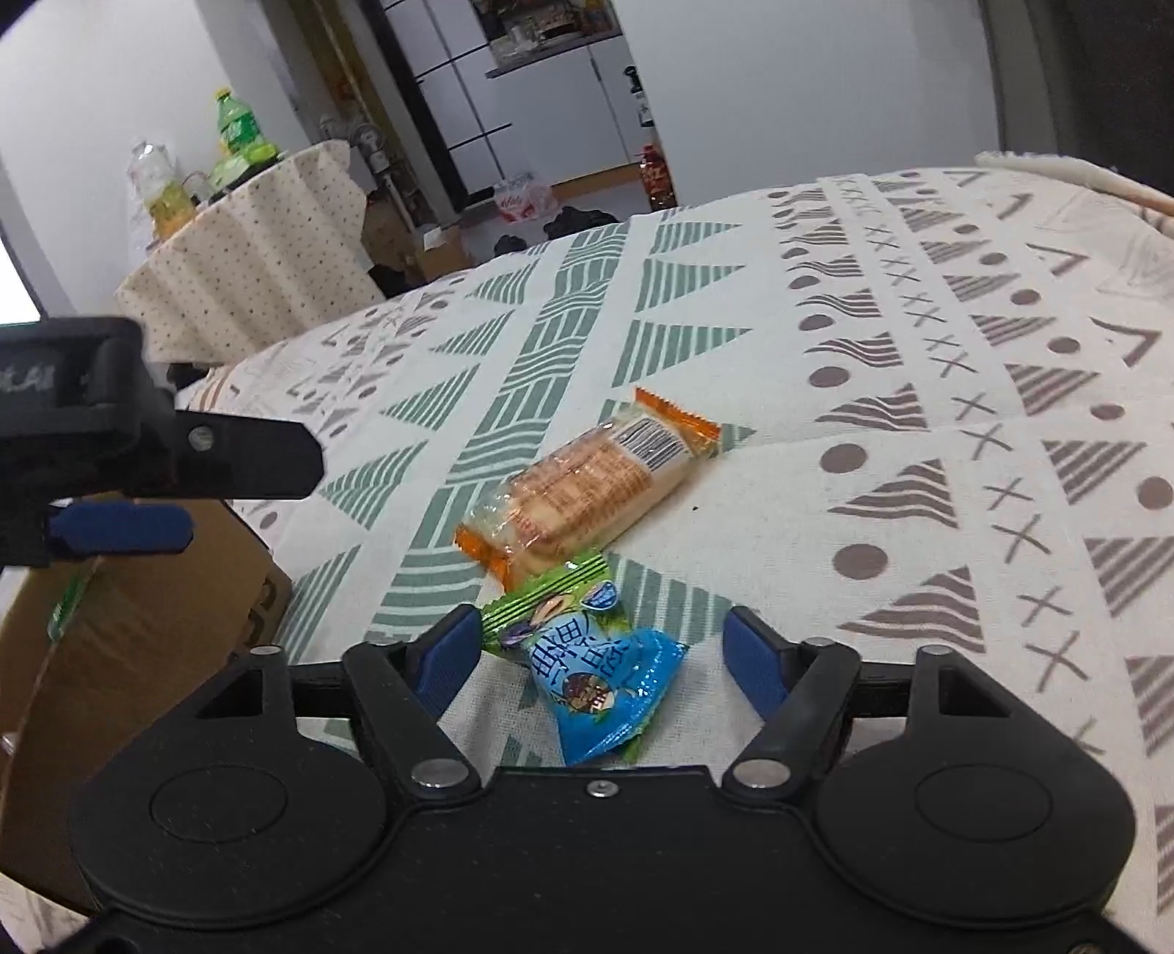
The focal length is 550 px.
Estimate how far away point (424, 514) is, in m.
0.25
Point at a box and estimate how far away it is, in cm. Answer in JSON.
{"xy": [152, 627], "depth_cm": 15.5}
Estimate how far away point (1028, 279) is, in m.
0.22
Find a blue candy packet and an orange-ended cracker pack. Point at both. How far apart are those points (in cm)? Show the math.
Blue candy packet: pixel (605, 674), depth ≈ 14.3 cm
Orange-ended cracker pack: pixel (572, 501), depth ≈ 19.2 cm
Difference in the image plane ≈ 4.7 cm
Depth difference = 19.2 - 14.3 = 4.9 cm
Straight-line distance = sqrt(difference in the image plane^2 + depth difference^2) = sqrt(4.7^2 + 4.9^2) = 6.8 cm
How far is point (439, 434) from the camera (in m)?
0.31
